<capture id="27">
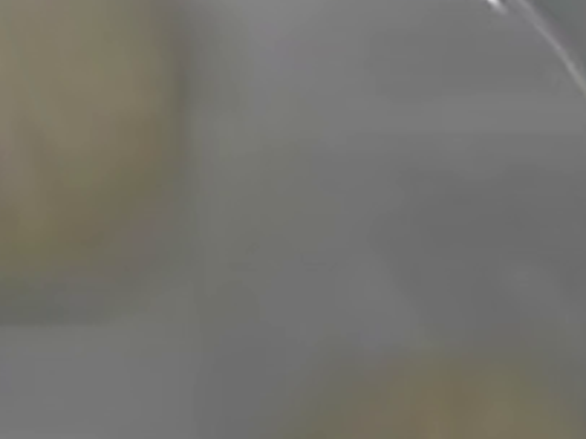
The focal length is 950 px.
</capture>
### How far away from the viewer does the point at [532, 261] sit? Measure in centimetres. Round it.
23 cm

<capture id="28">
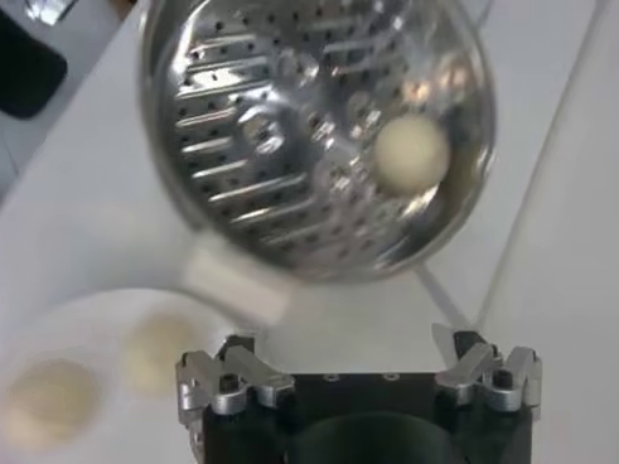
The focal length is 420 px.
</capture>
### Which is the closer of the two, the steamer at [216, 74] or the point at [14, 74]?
the steamer at [216, 74]

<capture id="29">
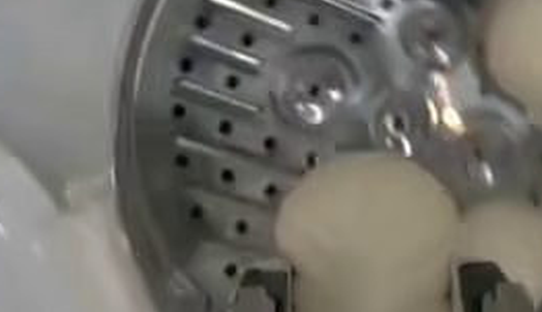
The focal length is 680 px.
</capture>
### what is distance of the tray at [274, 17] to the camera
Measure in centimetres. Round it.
35 cm

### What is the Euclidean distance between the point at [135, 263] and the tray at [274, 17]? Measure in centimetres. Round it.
14 cm

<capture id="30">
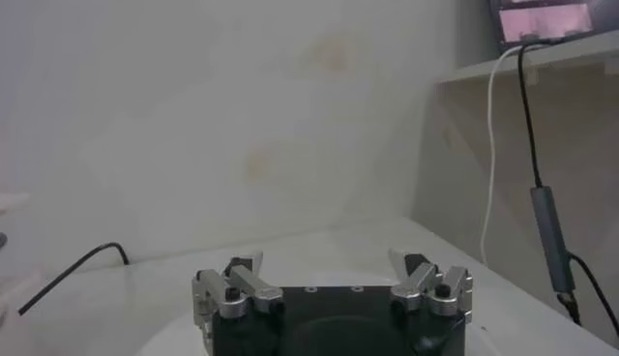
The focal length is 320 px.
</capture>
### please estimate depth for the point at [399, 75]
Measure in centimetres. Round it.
58 cm

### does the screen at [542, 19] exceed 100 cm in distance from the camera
no

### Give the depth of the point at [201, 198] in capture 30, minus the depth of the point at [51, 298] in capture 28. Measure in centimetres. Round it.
10 cm

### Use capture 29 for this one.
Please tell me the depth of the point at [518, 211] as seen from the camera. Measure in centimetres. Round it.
36 cm

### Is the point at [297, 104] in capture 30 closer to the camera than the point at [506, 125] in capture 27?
no

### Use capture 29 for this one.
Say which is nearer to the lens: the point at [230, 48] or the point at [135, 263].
the point at [135, 263]

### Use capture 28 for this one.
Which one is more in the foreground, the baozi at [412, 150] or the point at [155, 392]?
the baozi at [412, 150]

